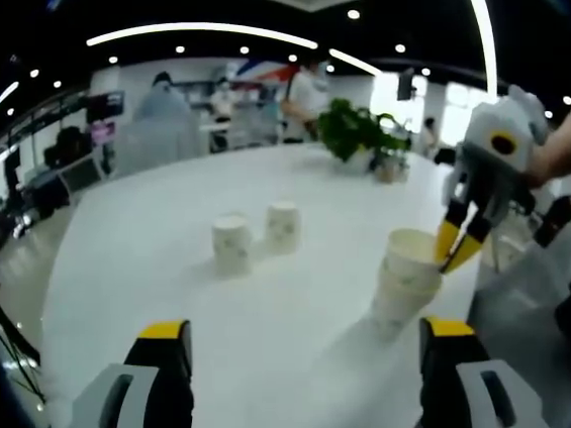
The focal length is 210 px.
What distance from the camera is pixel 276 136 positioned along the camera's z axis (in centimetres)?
260.9

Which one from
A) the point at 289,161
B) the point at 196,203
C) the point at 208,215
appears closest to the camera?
the point at 208,215

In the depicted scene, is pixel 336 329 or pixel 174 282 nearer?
pixel 336 329

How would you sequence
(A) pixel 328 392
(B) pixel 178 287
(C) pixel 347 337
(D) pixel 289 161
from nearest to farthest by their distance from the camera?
(A) pixel 328 392 → (C) pixel 347 337 → (B) pixel 178 287 → (D) pixel 289 161

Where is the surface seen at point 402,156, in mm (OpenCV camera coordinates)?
(480, -246, 778)

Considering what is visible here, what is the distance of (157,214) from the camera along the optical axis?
0.49 metres

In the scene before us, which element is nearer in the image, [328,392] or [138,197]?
[328,392]

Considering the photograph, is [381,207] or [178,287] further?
[381,207]

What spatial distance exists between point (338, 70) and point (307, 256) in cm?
669.6

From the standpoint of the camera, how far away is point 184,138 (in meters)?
0.98

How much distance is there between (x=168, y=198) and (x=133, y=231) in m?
0.19

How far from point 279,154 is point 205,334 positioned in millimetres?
983

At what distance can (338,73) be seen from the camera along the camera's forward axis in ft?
17.28

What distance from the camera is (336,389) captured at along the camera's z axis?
6.54 inches

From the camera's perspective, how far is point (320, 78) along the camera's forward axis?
1445 millimetres

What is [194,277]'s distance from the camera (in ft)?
1.02

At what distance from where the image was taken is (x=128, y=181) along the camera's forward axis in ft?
2.50

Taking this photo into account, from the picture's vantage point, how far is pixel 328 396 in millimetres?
159

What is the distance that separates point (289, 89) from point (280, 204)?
55.86 inches

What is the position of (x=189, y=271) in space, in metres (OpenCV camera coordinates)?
(-0.161, 0.092, 0.323)

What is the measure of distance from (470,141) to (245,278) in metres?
0.34

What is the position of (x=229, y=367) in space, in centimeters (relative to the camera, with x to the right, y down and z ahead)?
(-6.5, 16.8, 18.7)

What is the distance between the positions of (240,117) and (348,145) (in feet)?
7.29
